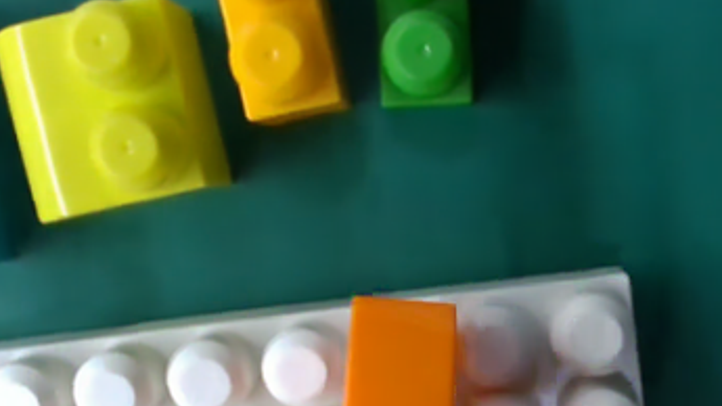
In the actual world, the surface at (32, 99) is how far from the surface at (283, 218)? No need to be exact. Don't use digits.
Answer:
nine centimetres
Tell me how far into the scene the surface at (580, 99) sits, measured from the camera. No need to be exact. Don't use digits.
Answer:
thirty-four centimetres
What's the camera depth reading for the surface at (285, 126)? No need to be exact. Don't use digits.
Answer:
thirty-five centimetres
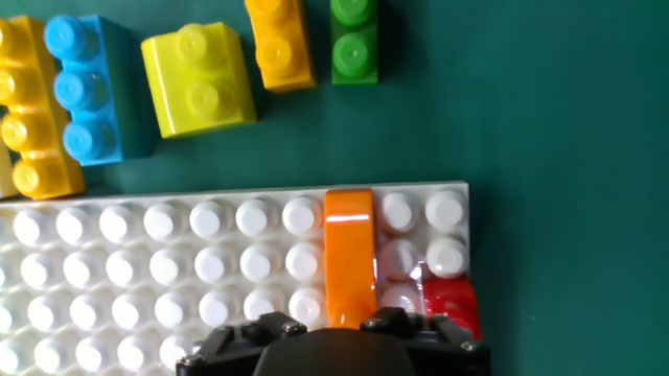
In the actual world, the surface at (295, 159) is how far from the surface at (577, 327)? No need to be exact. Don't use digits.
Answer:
twenty-four centimetres
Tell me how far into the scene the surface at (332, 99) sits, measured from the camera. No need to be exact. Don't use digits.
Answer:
thirty-four centimetres
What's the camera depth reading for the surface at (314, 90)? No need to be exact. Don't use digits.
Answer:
thirty-four centimetres
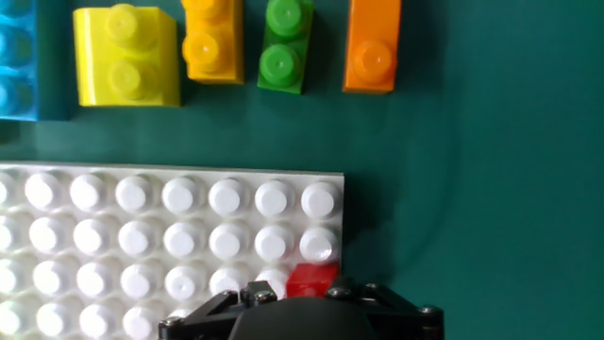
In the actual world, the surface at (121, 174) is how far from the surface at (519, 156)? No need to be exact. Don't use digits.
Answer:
twenty-three centimetres
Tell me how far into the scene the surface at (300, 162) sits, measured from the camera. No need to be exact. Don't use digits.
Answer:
twenty-six centimetres
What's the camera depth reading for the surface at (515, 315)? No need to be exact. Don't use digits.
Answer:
twenty-seven centimetres
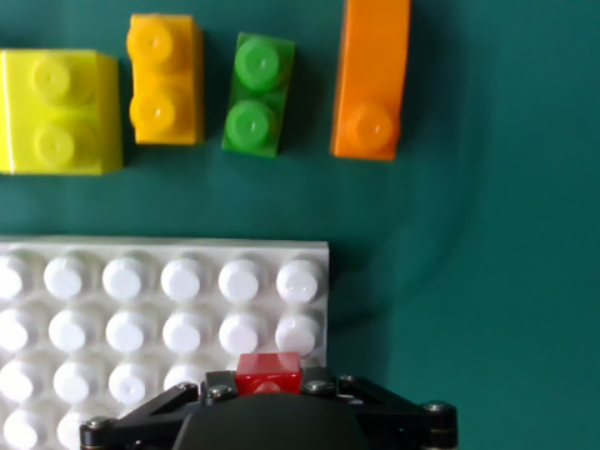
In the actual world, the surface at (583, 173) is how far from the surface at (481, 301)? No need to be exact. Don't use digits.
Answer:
ten centimetres
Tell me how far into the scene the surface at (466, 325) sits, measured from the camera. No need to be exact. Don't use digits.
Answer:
thirty-six centimetres
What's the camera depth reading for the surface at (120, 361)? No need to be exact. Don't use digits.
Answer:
thirty-two centimetres
